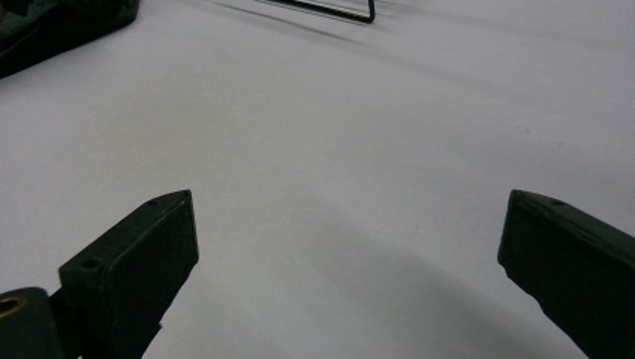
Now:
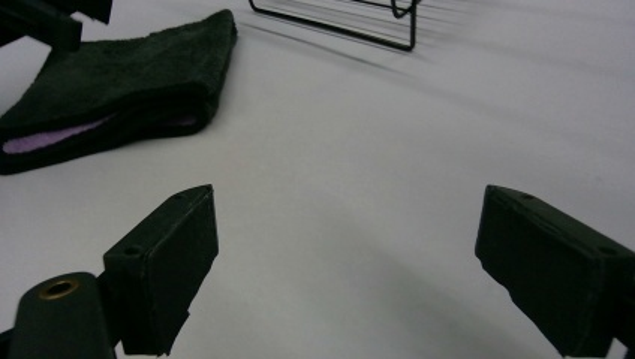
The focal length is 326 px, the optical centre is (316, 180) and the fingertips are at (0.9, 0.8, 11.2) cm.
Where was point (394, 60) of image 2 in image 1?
[355, 31]
